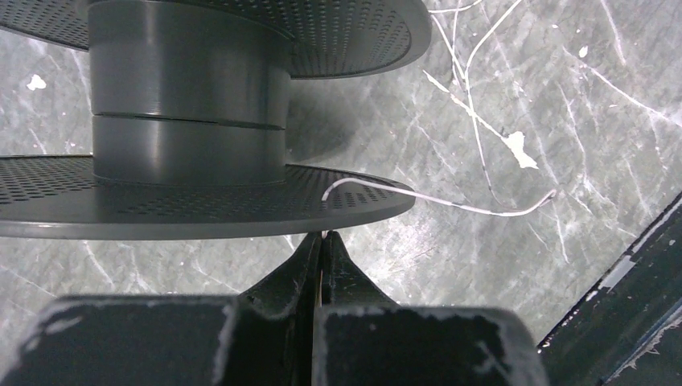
Check whether the distance from the camera to the spot at pixel 163,280 exceeds 10 cm. yes
What is the depth value of the spot at pixel 385,223? In cm, please. Round it. 27 cm
How far back from the lens is the spot at pixel 373,146? In cm, please. Round it. 26 cm
What's the z-distance of the spot at pixel 75,120 from the camera? In cm, please. Round it. 25 cm
Could you estimate how far the spot at pixel 285,66 is from the camera? In cm, please. Round it. 15 cm
what's the real distance the spot at pixel 285,66 to the spot at pixel 209,189
In cm, please. Round it. 6 cm
Which is nearer in depth, the spot at pixel 441,143 or the spot at pixel 209,189? the spot at pixel 209,189
